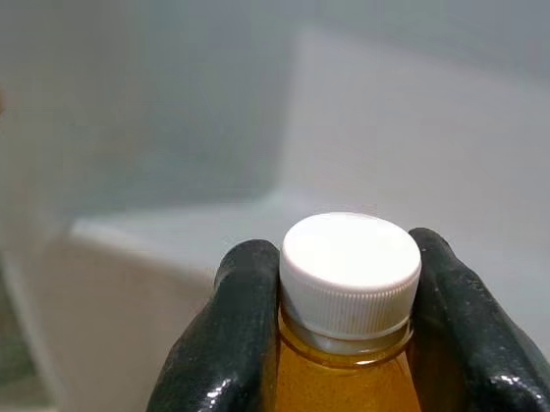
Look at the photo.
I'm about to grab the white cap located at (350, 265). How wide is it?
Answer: Roughly 2.5 centimetres.
